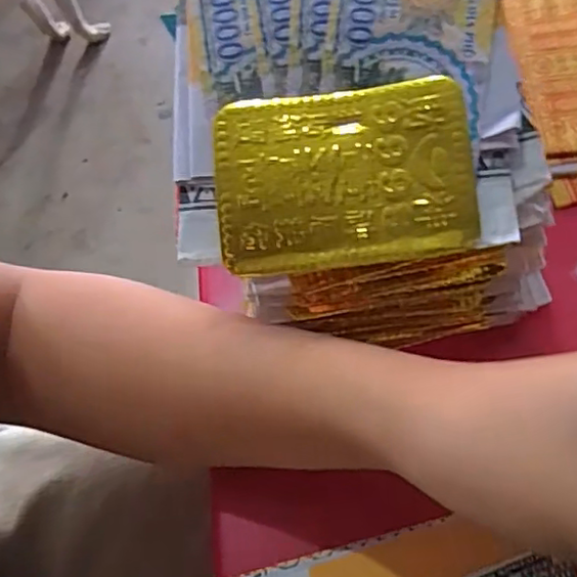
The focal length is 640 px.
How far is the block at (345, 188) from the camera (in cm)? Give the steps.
Endpoints: (215, 195), (474, 163)
Real span ≈ 9.5 cm
Apparent span = √((474 − 215)² + (195 − 163)²) = 261 px
Distance from the camera = focal length × real span ÷ apparent span = 640 × 9.5 ÷ 261 = 23.3 cm
